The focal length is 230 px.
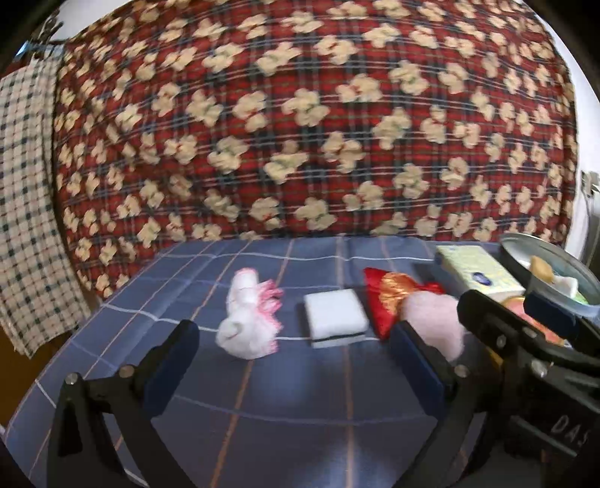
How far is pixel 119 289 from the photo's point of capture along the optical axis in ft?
1.022

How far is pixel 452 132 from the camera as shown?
32.3cm

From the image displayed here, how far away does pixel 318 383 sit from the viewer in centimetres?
17.5

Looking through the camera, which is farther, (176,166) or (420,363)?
(176,166)

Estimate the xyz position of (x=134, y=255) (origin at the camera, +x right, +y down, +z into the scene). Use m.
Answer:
(-0.447, -0.003, 0.535)

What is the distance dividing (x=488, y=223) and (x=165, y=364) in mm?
641

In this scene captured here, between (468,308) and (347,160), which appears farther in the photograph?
(347,160)

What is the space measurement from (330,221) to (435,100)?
0.332 meters

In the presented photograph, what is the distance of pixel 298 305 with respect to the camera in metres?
0.276

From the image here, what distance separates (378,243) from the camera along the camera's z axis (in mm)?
425

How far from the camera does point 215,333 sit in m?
0.236

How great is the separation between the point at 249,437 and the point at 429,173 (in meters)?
0.486

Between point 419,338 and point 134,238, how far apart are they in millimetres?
658

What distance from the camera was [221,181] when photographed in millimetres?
412

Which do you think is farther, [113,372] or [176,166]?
[176,166]

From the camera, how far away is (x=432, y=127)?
1.063 feet

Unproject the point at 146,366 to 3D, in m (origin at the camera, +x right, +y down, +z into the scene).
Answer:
(-0.055, 0.041, 0.066)
